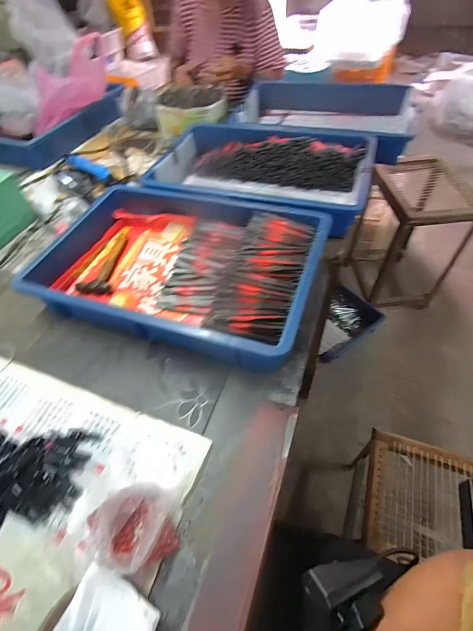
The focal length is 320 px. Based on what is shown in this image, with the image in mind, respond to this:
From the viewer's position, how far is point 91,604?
29.2cm

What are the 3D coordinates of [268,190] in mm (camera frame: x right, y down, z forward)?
(69, -272, 694)

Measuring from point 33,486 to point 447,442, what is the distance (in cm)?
112.8

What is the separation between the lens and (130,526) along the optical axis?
33.9 cm

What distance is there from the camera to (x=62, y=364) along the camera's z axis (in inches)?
18.72

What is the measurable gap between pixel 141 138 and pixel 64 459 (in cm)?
87.8

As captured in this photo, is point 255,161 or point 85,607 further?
point 255,161

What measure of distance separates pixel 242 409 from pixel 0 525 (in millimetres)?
295

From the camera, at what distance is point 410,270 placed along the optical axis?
3.989 feet

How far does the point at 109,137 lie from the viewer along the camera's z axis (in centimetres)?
91.7

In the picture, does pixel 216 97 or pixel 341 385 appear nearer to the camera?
pixel 216 97

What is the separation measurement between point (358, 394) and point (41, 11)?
1.45 meters

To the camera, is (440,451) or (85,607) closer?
(85,607)

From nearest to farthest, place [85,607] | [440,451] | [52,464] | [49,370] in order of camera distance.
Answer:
[85,607] → [52,464] → [49,370] → [440,451]

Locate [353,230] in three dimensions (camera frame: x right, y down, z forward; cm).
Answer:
(46.2, -33.4, 126.2)

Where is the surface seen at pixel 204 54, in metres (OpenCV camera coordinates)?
(-0.111, -0.915, 1.121)

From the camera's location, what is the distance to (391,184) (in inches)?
39.73

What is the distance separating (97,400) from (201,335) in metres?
0.17

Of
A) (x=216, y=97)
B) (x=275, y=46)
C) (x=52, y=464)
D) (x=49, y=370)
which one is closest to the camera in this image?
(x=52, y=464)

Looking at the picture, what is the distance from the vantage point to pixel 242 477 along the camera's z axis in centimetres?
36.3

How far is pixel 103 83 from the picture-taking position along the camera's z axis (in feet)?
2.83

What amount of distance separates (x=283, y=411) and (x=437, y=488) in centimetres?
47.5

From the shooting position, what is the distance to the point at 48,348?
1.615ft
